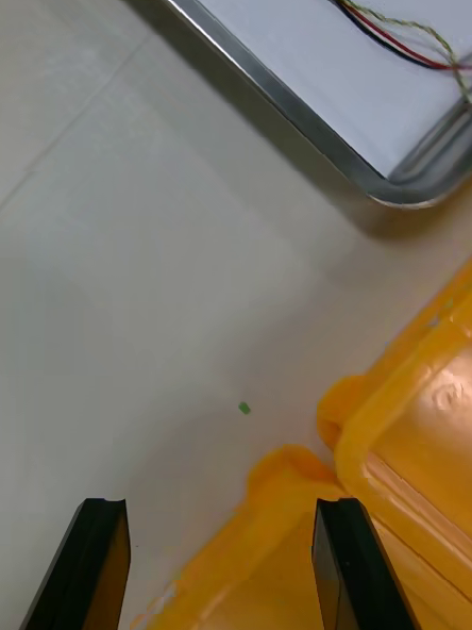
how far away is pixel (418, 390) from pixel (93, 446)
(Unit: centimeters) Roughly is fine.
19
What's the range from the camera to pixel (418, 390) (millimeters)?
196
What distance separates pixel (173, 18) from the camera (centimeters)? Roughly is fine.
24
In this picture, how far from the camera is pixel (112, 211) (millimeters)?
246
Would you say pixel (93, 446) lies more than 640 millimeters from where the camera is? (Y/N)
N
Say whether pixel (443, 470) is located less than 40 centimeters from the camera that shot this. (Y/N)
Y
